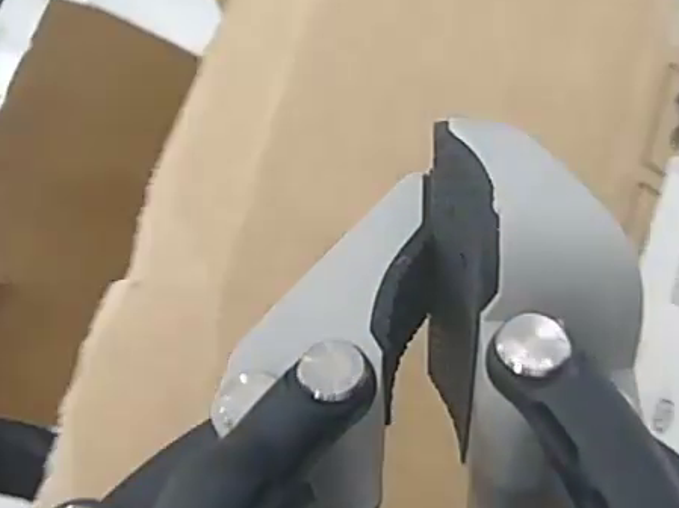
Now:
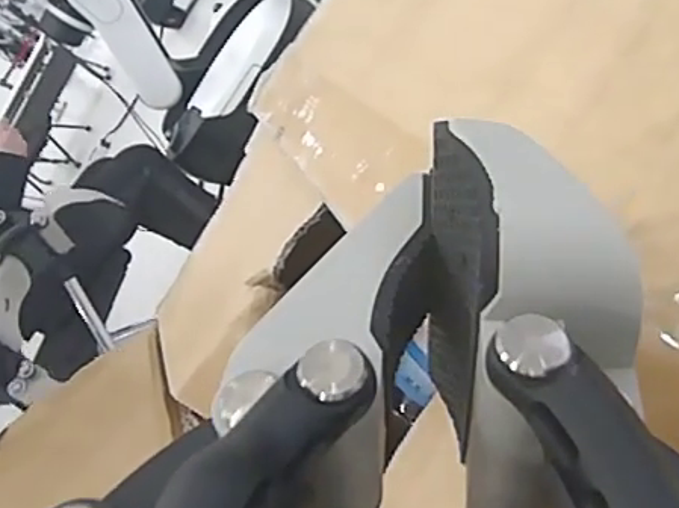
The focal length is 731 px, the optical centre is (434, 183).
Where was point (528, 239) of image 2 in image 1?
moved
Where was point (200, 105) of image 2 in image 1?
hidden
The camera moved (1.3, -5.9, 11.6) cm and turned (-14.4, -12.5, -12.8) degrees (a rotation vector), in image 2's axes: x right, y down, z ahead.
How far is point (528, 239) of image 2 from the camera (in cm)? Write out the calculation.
Same point in image 1: it moved, so can't triangulate
Depth by eye ≈ 9.8 cm
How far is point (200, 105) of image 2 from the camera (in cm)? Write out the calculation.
Same point in image 1: hidden, so can't triangulate
Depth by eye ≈ 210.9 cm
